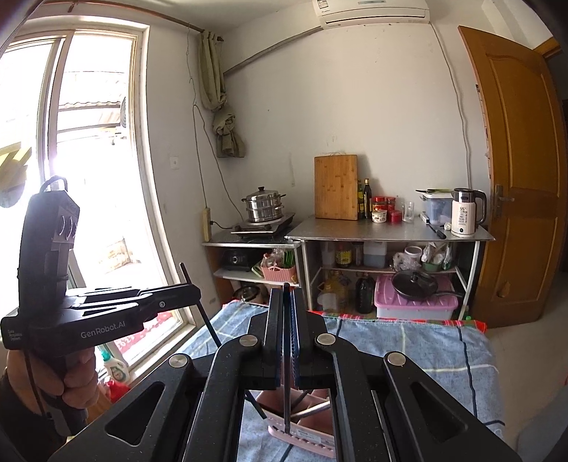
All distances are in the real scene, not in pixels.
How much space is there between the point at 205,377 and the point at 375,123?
157.7 cm

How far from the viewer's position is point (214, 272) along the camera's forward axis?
5.278 ft

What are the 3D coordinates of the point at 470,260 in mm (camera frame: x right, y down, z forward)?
(1120, 165, 998)

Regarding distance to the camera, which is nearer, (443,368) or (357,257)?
(443,368)

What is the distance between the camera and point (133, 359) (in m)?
1.08

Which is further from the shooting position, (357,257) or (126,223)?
(126,223)

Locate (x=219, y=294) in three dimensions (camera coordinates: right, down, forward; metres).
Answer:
(-0.504, 0.489, 1.655)

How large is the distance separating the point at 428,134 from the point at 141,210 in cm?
192.1

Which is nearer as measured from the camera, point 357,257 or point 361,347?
point 361,347

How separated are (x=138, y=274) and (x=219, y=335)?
3.06m

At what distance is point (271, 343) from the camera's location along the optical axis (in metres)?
0.08

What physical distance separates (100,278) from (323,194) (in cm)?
359.1

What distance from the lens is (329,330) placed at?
0.53 metres

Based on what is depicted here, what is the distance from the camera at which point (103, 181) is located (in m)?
2.57

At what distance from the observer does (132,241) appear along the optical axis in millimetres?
3123

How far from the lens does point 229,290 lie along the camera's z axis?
1707 millimetres

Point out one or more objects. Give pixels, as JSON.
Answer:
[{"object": "window", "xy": [83, 157]}]

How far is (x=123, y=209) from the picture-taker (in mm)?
2944
